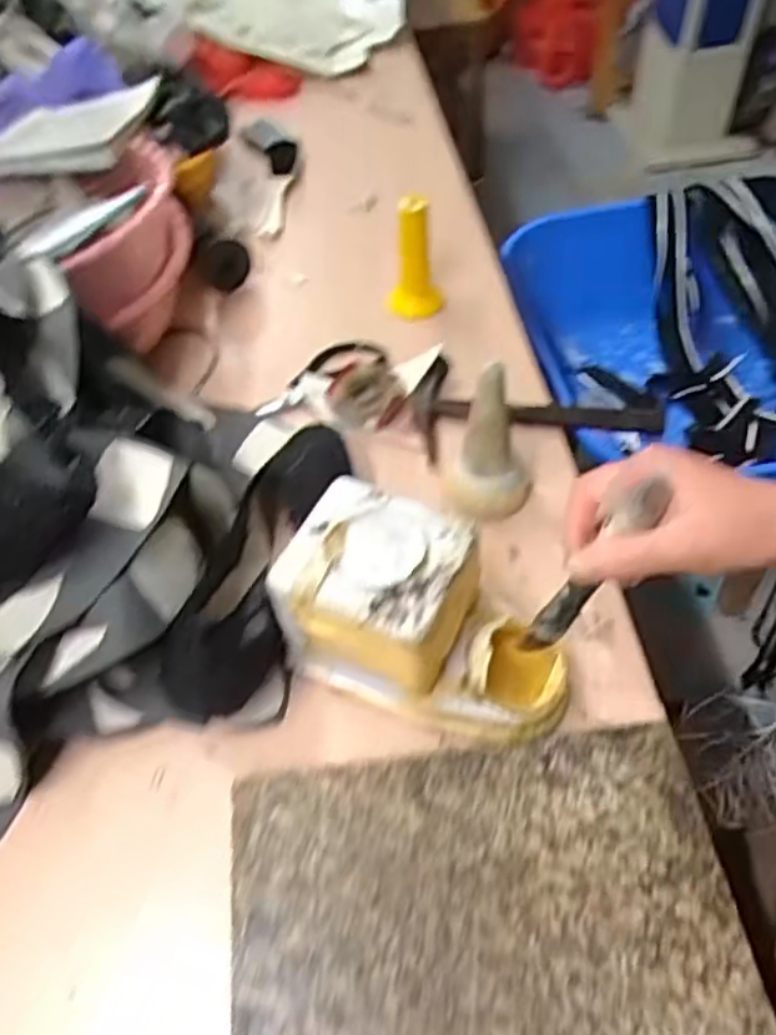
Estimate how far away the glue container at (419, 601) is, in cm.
52.5
